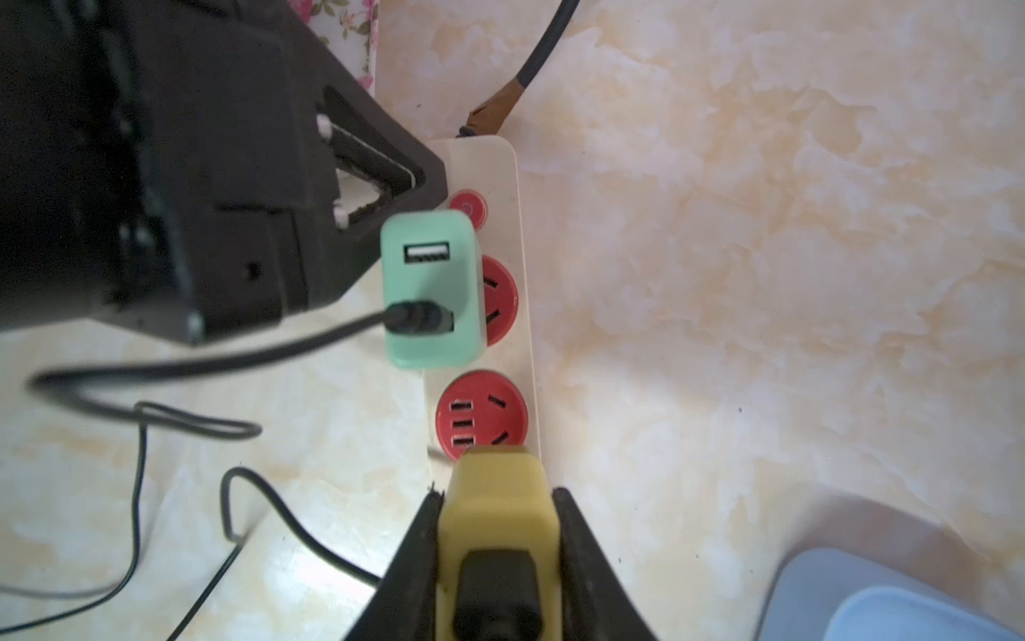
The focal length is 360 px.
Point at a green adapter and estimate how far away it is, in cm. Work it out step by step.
Position in the image: (428, 241)
Edge pixels: (383, 292), (482, 286)
Apparent span = √((482 − 383)² + (292 − 286)²) = 99 px
True span ≈ 2.7 cm
Distance from the camera = focal length × true span ÷ apparent span = 360 × 2.7 ÷ 99 = 9.8 cm
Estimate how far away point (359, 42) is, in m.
0.186
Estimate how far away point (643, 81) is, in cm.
18.8
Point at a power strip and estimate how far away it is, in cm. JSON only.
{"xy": [478, 158], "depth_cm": 15.5}
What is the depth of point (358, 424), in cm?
17.5
